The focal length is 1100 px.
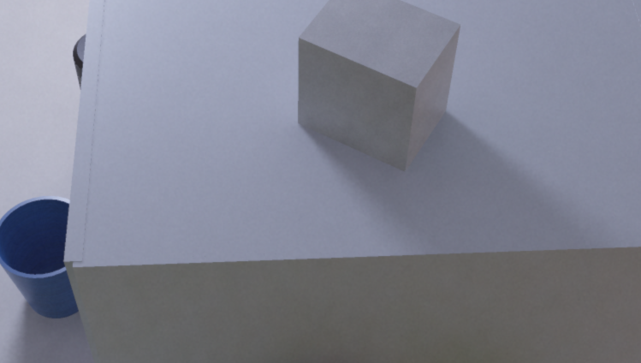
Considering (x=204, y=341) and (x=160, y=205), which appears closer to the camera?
(x=160, y=205)

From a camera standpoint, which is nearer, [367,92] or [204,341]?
[367,92]

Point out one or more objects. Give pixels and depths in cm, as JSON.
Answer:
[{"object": "cup", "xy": [37, 252], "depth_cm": 88.3}, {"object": "block", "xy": [375, 73], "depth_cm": 57.9}]

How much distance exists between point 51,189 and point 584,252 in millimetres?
515

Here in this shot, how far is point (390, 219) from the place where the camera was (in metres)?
0.608

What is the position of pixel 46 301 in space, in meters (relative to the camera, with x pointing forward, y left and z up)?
(0.845, 0.210, -0.092)

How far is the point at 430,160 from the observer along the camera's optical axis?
2.077 feet

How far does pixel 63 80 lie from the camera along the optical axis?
1.028 meters

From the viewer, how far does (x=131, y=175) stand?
0.622 metres

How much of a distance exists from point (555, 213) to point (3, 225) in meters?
0.435

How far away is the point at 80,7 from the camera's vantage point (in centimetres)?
108.6

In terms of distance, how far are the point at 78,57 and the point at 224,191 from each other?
0.986ft

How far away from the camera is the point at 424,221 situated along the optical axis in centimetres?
60.7

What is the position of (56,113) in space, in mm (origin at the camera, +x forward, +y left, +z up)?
(1003, 240, 62)

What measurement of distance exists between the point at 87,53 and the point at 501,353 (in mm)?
317

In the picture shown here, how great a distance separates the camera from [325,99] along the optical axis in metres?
0.617

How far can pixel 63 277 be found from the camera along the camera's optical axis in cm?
81.8
